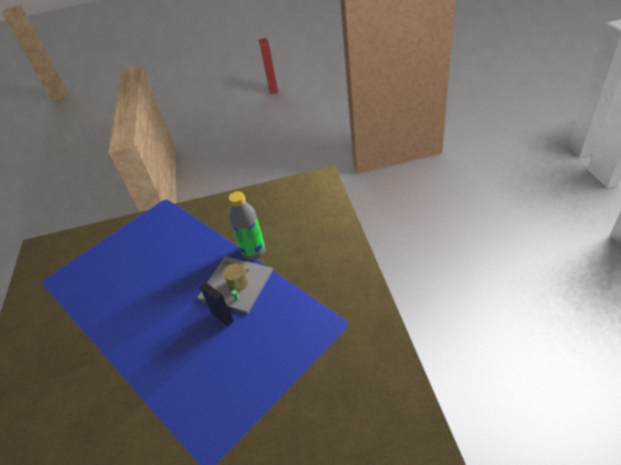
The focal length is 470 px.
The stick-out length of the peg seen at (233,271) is 39 mm.
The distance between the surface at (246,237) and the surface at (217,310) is 170 mm.
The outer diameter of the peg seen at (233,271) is 43 mm.
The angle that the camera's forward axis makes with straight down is 45 degrees.
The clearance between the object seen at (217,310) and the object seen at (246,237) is 136 mm.
